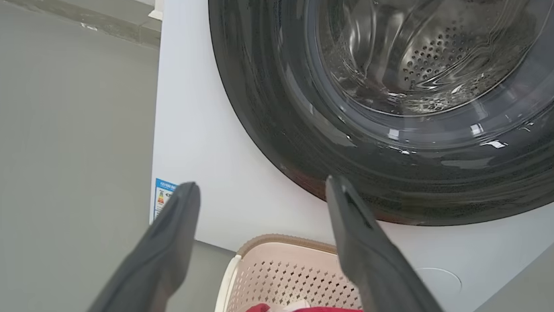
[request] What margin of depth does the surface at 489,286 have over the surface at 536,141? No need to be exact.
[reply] 17 cm
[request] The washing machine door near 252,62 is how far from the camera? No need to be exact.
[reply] 33 cm
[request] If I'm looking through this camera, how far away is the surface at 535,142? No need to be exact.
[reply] 34 cm
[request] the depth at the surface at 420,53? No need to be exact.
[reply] 35 cm
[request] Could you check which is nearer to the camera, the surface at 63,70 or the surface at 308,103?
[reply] the surface at 308,103
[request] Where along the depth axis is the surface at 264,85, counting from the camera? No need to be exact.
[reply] 35 cm
